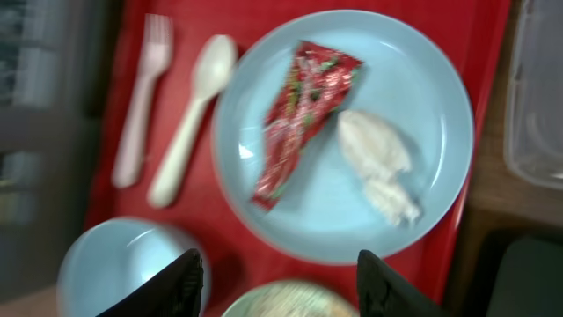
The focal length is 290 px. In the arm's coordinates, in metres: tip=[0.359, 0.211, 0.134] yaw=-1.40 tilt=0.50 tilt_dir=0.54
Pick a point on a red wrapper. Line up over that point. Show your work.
Red wrapper: at (303, 114)
Spot straight below the gripper: (313, 207)
Gap right in the picture ~ -0.008 m
Gap up in the picture ~ 0.073 m
Picture right, in the arm's axes = (cos(yaw), sin(yaw)) = (cos(-1.40), sin(-1.40)) = (0.170, -0.985)
Picture up, in the arm's axes = (-sin(yaw), cos(yaw)) = (0.985, 0.170)
Move = gap right * picture right + gap up * picture up = -0.008 * (0.170, -0.985) + 0.073 * (0.985, 0.170) = (0.071, 0.020) m
Target = tip + move = (0.359, 0.211) + (0.071, 0.020) = (0.430, 0.231) m
Distance to move = sqrt(0.071**2 + 0.020**2) = 0.074 m
Lined up before the move (within 0.02 m)? 0.074 >= 0.02, so no
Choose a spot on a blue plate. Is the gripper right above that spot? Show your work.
Blue plate: at (342, 219)
Spot straight below the gripper: (313, 207)
Gap right in the picture ~ 0.023 m
Gap up in the picture ~ -0.008 m
Picture right, in the arm's axes = (cos(yaw), sin(yaw)) = (cos(-1.40), sin(-1.40)) = (0.170, -0.985)
Picture up, in the arm's axes = (-sin(yaw), cos(yaw)) = (0.985, 0.170)
Move = gap right * picture right + gap up * picture up = 0.023 * (0.170, -0.985) + (-0.008) * (0.985, 0.170) = (-0.004, -0.024) m
Target = tip + move = (0.359, 0.211) + (-0.004, -0.024) = (0.355, 0.187) m
Distance to move = sqrt((-0.004)**2 + (-0.024)**2) = 0.024 m
Lined up (within 0.02 m)? 0.024 >= 0.02, so no
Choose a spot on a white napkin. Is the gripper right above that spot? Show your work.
White napkin: at (378, 167)
Spot straight below the gripper: (313, 207)
Gap right in the picture ~ 0.046 m
Gap up in the picture ~ 0.033 m
Picture right, in the arm's axes = (cos(yaw), sin(yaw)) = (cos(-1.40), sin(-1.40)) = (0.170, -0.985)
Picture up, in the arm's axes = (-sin(yaw), cos(yaw)) = (0.985, 0.170)
Move = gap right * picture right + gap up * picture up = 0.046 * (0.170, -0.985) + 0.033 * (0.985, 0.170) = (0.040, -0.040) m
Target = tip + move = (0.359, 0.211) + (0.040, -0.040) = (0.399, 0.171) m
Distance to move = sqrt(0.040**2 + (-0.040)**2) = 0.057 m
Lined up (within 0.02 m)? 0.057 >= 0.02, so no
